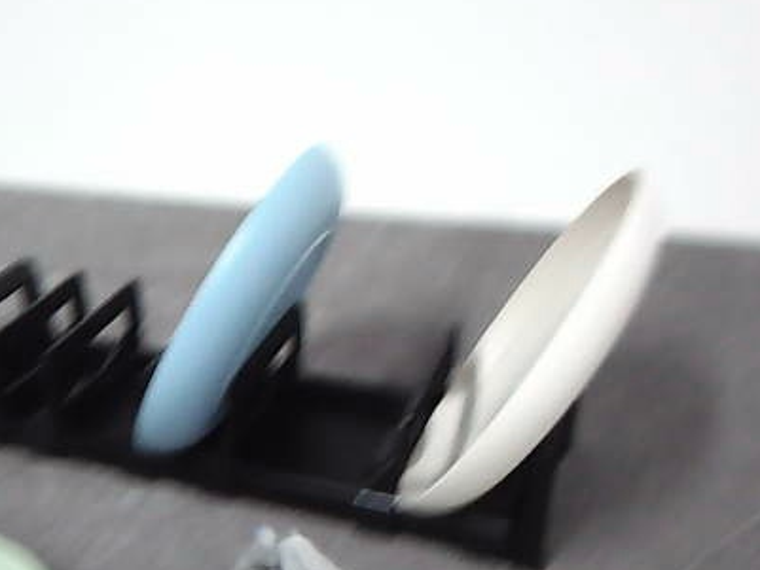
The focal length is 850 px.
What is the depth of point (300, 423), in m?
0.56
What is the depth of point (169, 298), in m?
0.73
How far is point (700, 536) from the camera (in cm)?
45.4
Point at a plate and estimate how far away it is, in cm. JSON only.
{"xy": [268, 264], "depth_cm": 40.9}
